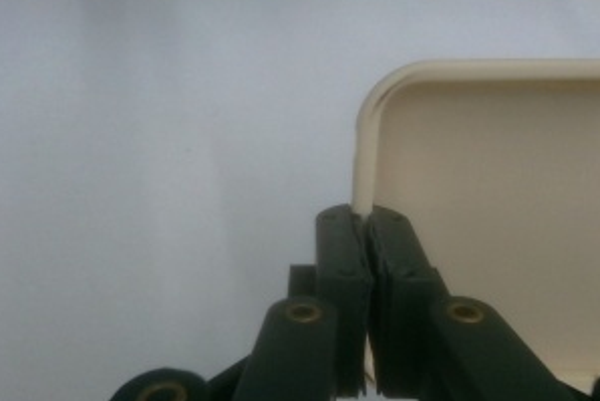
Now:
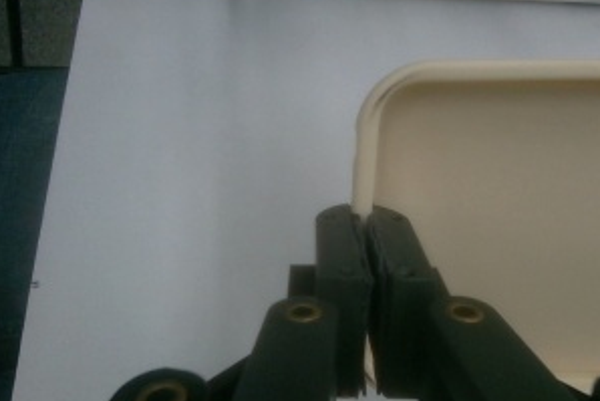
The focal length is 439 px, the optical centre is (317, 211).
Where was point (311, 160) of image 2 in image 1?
[134, 140]
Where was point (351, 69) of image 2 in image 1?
[190, 31]
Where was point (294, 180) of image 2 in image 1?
[113, 165]
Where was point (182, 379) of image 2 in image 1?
on the gripper
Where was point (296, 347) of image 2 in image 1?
on the gripper
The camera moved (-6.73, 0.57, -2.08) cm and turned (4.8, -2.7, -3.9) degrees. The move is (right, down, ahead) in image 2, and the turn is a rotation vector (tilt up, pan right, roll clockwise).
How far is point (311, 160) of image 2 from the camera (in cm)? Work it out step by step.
Same point in image 1: (134, 140)
Lens distortion: small
With the camera's turn undone = (134, 140) rotated by (-4.8, 2.7, 3.9) degrees = (163, 167)
Parallax in x = 163 - 311 = -148 px
Pixels from centre = 163 - 317 = -154 px
Depth = (focal length * move right - pixels from centre * move ahead) / parallax = (439 * (-6.73) - (-154) * (-2.08)) / (-148) = (-2954.47 - 320.32) / (-148) = -3274.79 / (-148) = 22.1 cm
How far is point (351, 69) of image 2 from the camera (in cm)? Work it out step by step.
Same point in image 1: (190, 31)
Lens distortion: small
With the camera's turn undone = (190, 31) rotated by (-4.8, 2.7, 3.9) degrees = (226, 67)
Parallax in x = 226 - 351 = -125 px
Pixels from centre = 226 - 317 = -91 px
Depth = (focal length * move right - pixels from centre * move ahead) / parallax = (439 * (-6.73) - (-91) * (-2.08)) / (-125) = (-2954.47 - 189.28) / (-125) = -3143.75 / (-125) = 25.1 cm
